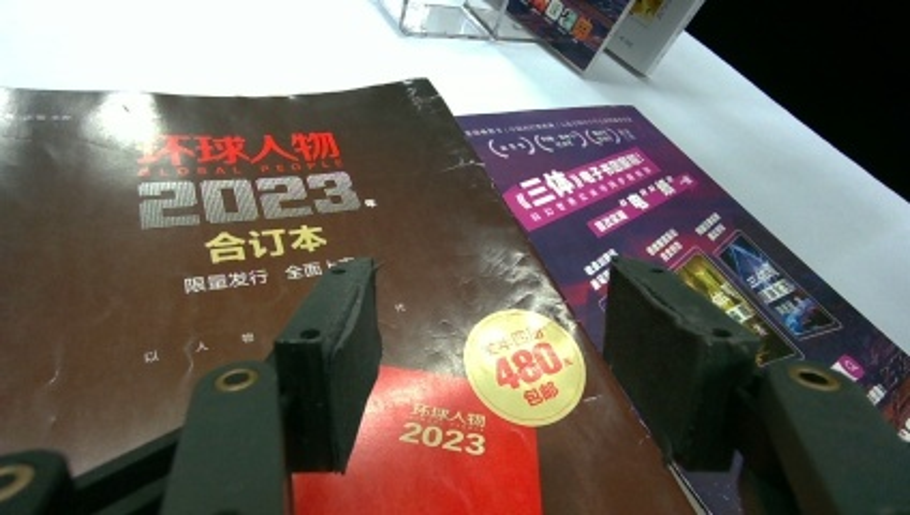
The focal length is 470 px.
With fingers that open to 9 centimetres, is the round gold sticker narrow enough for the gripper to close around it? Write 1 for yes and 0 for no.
1
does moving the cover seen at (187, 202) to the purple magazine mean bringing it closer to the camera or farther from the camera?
farther
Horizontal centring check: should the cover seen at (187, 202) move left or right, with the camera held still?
right
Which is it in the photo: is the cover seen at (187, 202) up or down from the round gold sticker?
up
